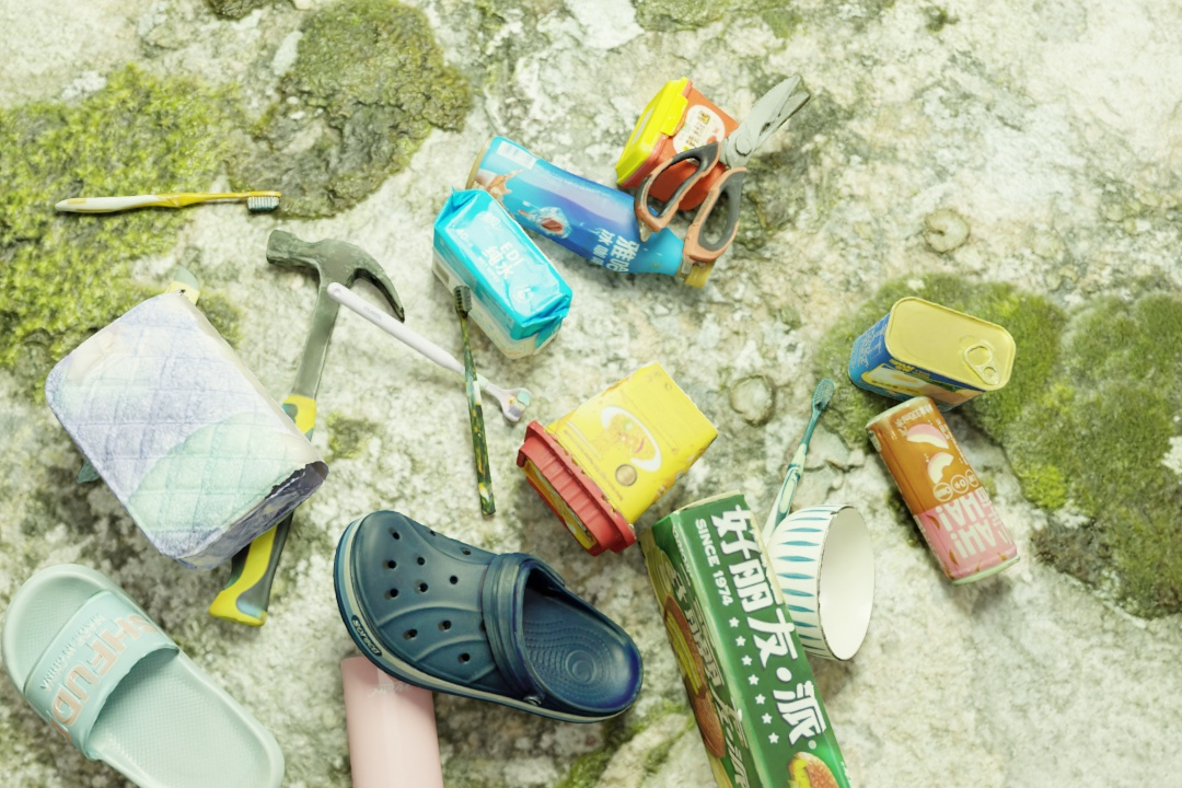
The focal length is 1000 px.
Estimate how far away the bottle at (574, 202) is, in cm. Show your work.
Edge pixels: (477, 156), (707, 278)
Physical size ≈ 22.2 cm
Apparent size = √((707 − 477)² + (278 − 156)²) = 260 px
Depth = focal length × physical size / apparent size = 1000 × 22.2 / 260 = 85.4 cm
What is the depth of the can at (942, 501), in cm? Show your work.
Edge pixels: (895, 405), (990, 575)
Physical size ≈ 15.7 cm
Apparent size = √((990 − 895)² + (575 − 405)²) = 195 px
Depth = focal length × physical size / apparent size = 1000 × 15.7 / 195 = 80.5 cm
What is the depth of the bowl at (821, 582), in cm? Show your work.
Edge pixels: (804, 508), (852, 656)
Physical size ≈ 12.0 cm
Apparent size = √((852 − 804)² + (656 − 508)²) = 156 px
Depth = focal length × physical size / apparent size = 1000 × 12.0 / 156 = 76.9 cm
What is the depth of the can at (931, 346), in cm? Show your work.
Edge pixels: (860, 335), (1006, 383)
Physical size ≈ 12.7 cm
Apparent size = √((1006 − 860)² + (383 − 335)²) = 154 px
Depth = focal length × physical size / apparent size = 1000 × 12.7 / 154 = 82.5 cm
